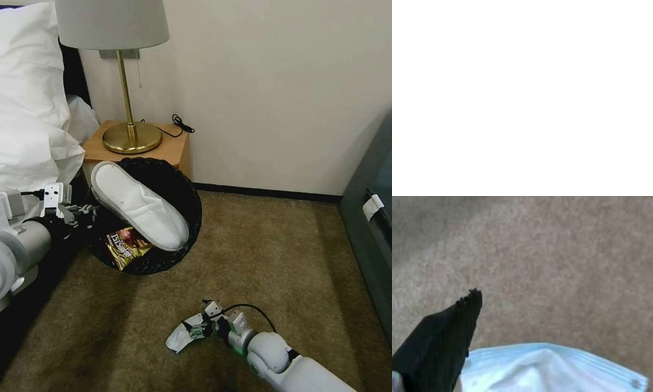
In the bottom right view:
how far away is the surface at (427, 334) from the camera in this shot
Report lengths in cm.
8.9 cm

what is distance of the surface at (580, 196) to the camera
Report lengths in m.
0.302 m

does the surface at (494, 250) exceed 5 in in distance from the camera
Yes

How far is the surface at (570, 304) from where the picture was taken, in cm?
23.2 cm

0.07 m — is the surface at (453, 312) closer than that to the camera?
No

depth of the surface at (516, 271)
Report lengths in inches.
10.5 in

